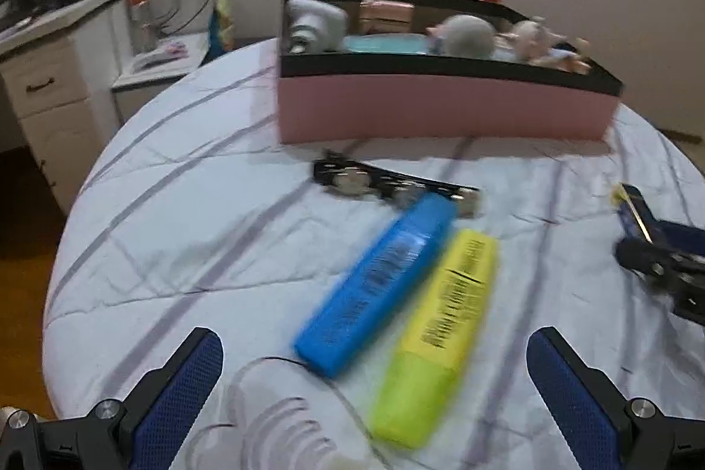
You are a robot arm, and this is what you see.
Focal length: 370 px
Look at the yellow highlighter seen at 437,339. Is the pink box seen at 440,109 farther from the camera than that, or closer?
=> farther
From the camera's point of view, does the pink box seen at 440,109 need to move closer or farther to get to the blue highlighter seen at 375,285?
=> closer
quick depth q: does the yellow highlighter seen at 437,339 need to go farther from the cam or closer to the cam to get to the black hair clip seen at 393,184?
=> farther
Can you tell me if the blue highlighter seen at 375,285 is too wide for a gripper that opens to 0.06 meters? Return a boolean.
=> False
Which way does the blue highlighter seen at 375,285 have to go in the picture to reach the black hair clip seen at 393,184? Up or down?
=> up
